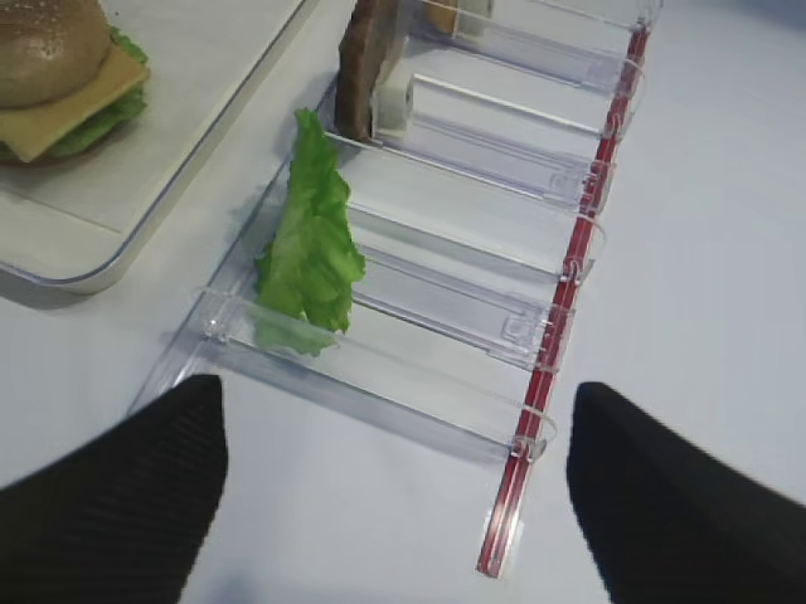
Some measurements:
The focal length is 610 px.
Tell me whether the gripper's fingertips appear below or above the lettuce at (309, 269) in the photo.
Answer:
The gripper's fingertips appear below the lettuce at (309, 269) in the photo.
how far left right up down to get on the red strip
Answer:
Go 5.4cm right and 12.5cm down.
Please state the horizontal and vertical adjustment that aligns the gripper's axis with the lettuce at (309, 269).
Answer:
The gripper should go 4.2cm left and 2.8cm down.
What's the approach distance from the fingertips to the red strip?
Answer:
Looks like 13.6cm.
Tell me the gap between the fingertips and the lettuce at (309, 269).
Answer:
Roughly 16.2cm.
